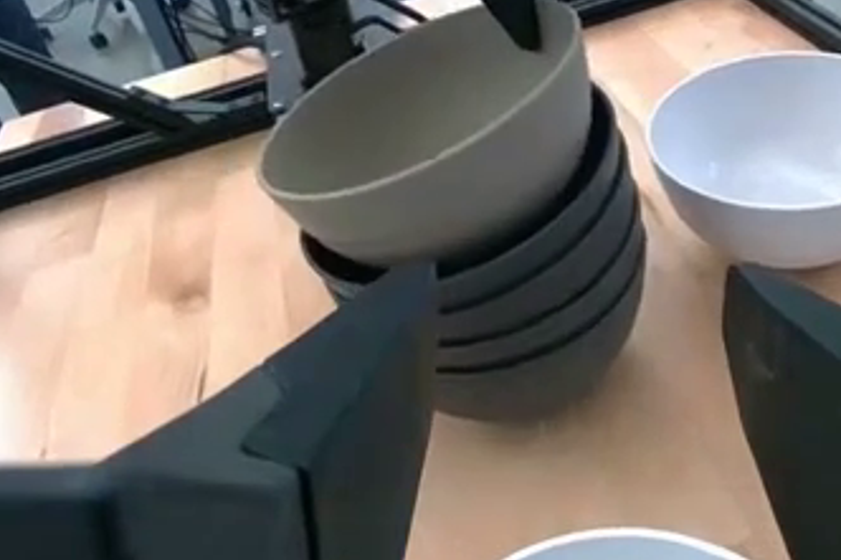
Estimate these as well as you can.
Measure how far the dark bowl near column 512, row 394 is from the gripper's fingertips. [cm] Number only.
25.1
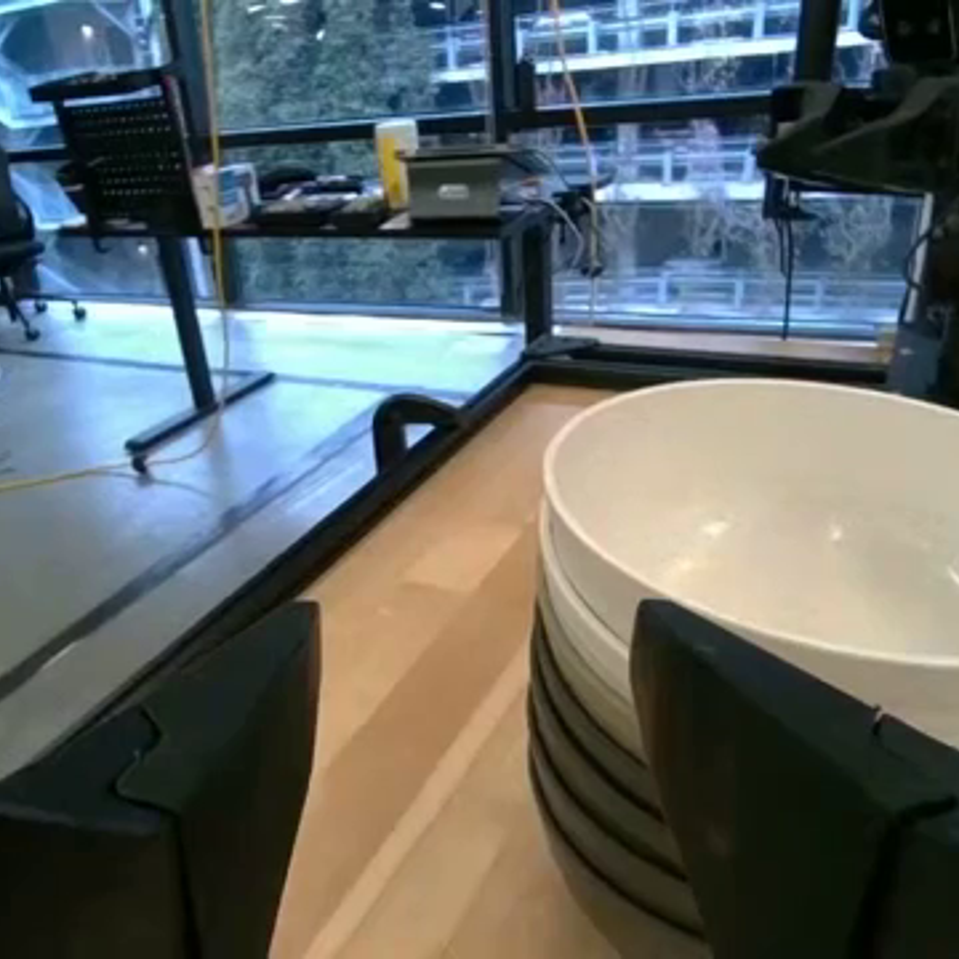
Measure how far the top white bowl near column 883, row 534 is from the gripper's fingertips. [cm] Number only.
23.2
